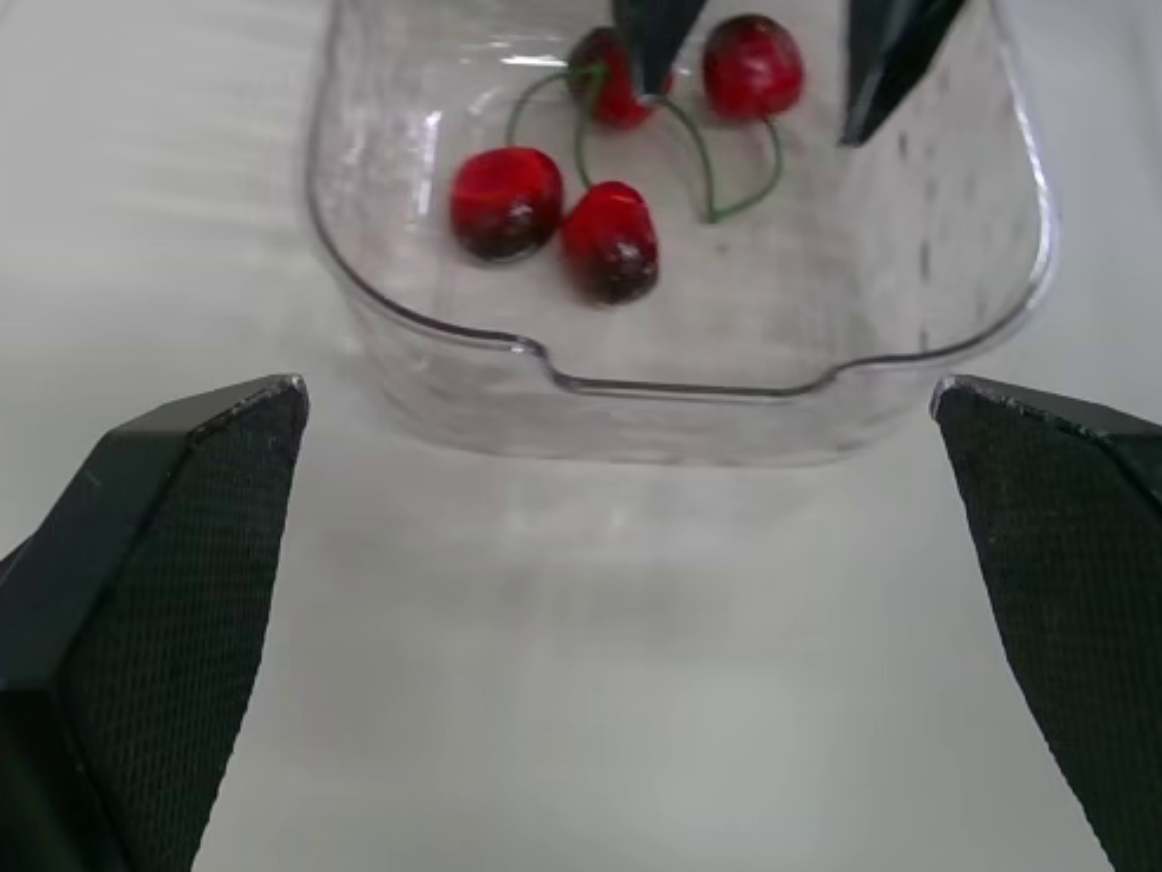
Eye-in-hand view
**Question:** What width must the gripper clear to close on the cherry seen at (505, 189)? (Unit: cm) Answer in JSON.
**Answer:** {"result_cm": 3.0}

